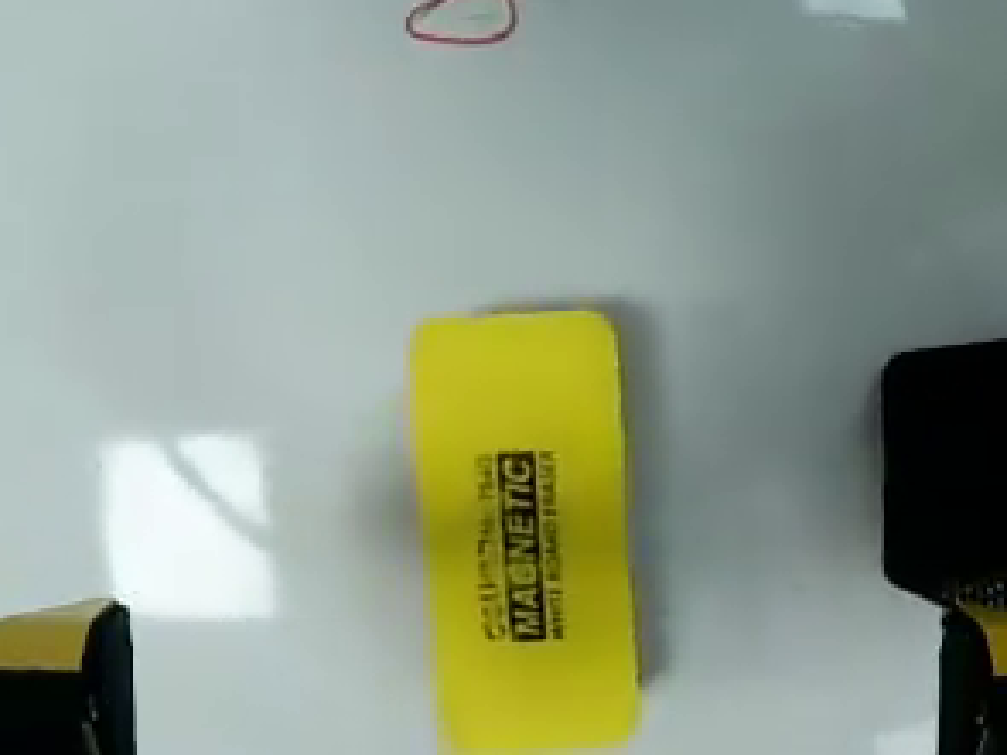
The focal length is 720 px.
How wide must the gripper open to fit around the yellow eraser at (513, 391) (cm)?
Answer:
4.7 cm
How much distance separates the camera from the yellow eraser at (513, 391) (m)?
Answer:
0.166 m
